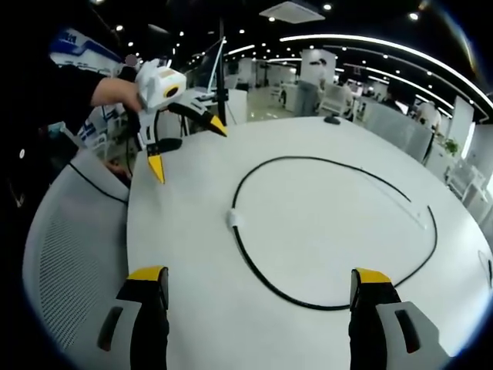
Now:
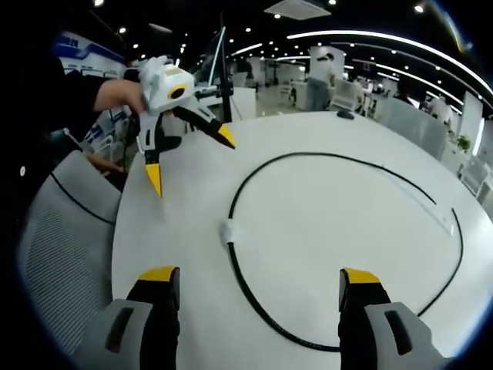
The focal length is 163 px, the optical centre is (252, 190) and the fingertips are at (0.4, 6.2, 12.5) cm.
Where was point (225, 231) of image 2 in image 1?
[230, 217]
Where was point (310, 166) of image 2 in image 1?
[298, 168]
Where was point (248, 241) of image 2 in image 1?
[249, 226]
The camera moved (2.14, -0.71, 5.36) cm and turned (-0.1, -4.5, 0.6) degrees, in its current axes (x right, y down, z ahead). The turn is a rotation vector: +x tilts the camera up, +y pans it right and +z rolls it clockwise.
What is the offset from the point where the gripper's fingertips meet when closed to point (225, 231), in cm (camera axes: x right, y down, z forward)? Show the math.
Same point in image 1: (230, 217)
Lens distortion: small
Corrected for the turn = (230, 217) rotated by (0.1, 4.5, -0.6) degrees = (243, 217)
Parallax in x = 243 - 225 = 18 px
Pixels from centre = 243 - 252 = -9 px
Depth = (focal length * move right - pixels from centre * move ahead) / parallax = (163 * 2.14 - (-9) * 5.36) / 18 = (348.82 - (-48.24)) / 18 = 397.06 / 18 = 22.1 cm
Right of the camera: about -3.8 cm
Down from the camera: about 5.7 cm
From the fingertips = (right, down, depth) - fingertips = (-3.8, 5.7, 22.1) - (0.4, 6.2, 12.5) = (-4.2, -0.5, 9.6) cm
Between the fingers? no
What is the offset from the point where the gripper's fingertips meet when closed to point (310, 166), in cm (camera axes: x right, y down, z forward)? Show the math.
Same point in image 1: (298, 168)
Lens distortion: small
Corrected for the turn = (298, 168) rotated by (0.1, 4.5, -0.6) degrees = (312, 167)
Parallax in x = 312 - 310 = 2 px, too small to triangulate
Depth: about 32.7 cm
Right of the camera: about 12.1 cm
Down from the camera: about -5.0 cm
From the fingertips = (right, down, depth) - fingertips = (12.1, -5.0, 32.7) - (0.4, 6.2, 12.5) = (11.7, -11.2, 20.2) cm
Between the fingers? no
